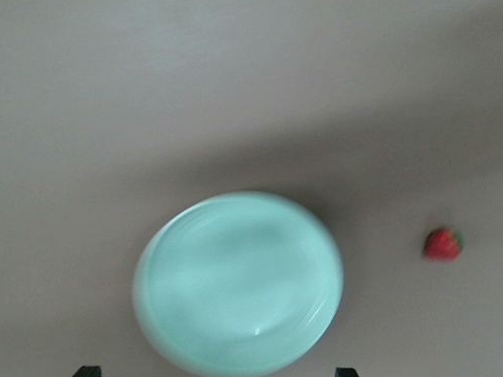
Prompt: A person stands in front of the camera, facing it. Which of their hands, left or right, is farther from the strawberry at <442, 245>?
Response: Right.

Prompt: If you guide a person sharing the camera's view toward the strawberry at <442, 245> by clock directions, with 12 straight ahead, is it closer to 9 o'clock or 3 o'clock?
Response: 3 o'clock.

